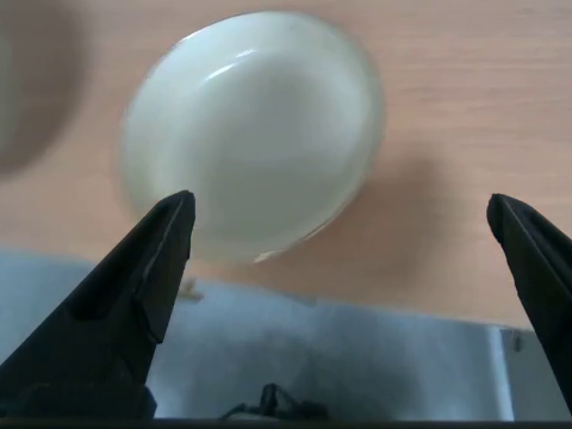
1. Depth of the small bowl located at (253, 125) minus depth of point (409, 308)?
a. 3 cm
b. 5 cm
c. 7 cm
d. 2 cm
c.
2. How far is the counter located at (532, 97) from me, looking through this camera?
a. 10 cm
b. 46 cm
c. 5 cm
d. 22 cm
d.
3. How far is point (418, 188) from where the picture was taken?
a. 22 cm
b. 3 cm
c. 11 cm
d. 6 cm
a.
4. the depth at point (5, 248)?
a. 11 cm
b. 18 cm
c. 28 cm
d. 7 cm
c.
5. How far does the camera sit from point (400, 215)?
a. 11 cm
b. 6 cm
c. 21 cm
c.
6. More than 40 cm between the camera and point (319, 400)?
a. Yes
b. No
a.
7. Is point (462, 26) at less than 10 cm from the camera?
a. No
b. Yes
a.
